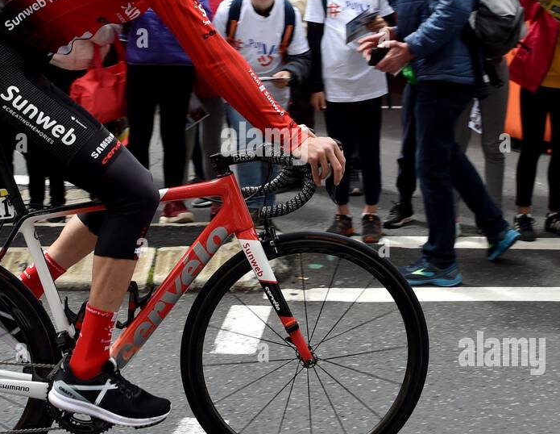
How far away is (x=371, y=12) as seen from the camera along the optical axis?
5440 millimetres

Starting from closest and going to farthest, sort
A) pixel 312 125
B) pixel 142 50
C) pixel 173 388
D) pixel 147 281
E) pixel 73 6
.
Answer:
pixel 73 6, pixel 173 388, pixel 147 281, pixel 142 50, pixel 312 125

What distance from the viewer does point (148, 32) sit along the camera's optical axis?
623 cm

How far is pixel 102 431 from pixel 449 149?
2.74 metres

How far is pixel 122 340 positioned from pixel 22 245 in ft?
1.61

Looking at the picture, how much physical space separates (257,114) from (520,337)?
7.09ft

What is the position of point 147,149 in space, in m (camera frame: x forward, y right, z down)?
(6.39, -0.80, -0.41)

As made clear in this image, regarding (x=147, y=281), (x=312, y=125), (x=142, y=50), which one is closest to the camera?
(x=147, y=281)

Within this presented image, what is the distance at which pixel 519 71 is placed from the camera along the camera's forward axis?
252 inches

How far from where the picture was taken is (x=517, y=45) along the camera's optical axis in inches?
229

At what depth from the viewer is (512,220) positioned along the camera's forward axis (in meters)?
6.87

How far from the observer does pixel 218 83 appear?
3076 millimetres

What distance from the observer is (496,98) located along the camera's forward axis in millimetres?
6644

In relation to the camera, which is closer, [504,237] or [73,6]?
[73,6]

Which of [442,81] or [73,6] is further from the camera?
[442,81]

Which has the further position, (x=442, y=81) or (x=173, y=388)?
(x=442, y=81)

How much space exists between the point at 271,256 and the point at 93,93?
326 cm

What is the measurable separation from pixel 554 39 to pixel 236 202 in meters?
3.60

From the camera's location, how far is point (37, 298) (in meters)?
3.35

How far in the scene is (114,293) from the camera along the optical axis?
10.7 ft

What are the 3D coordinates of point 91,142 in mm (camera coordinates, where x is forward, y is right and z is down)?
(3176, -568, -225)

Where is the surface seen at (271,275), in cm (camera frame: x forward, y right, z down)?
(338, -3, 19)

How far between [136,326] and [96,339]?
0.17 metres
